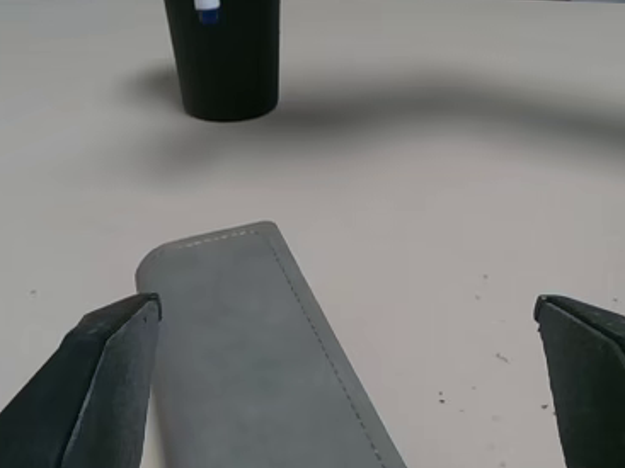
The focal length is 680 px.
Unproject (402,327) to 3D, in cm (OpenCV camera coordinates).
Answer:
(3.5, 3.6, 25.8)

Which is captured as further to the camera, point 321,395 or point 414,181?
point 414,181

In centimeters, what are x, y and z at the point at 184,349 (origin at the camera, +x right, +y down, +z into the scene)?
(-4.3, 3.9, 22.4)

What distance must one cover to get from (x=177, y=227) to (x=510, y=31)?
0.395 meters

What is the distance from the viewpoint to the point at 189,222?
1.086ft

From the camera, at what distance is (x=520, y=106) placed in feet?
1.481

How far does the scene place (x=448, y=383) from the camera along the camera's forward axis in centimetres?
23.1

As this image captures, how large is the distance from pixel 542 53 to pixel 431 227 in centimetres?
28.9

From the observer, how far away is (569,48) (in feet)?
1.811

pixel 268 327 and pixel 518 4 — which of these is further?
pixel 518 4

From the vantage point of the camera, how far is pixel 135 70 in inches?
21.04

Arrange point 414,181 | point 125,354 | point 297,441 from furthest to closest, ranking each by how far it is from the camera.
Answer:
point 414,181
point 297,441
point 125,354

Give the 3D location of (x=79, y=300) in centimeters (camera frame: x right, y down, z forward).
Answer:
(-9.7, 2.8, 27.6)

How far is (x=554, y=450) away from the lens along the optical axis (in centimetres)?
20.5

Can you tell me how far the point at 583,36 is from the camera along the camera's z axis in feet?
1.892

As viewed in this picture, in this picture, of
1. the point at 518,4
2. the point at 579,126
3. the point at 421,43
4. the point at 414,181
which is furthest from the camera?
the point at 518,4

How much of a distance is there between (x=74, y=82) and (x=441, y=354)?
38.7 centimetres

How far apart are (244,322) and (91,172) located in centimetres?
18.9

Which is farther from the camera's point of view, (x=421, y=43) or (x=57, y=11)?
(x=57, y=11)

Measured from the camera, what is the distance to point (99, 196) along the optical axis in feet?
1.166

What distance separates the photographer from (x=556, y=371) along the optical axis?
0.117 metres

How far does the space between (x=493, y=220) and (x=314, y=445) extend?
0.177m
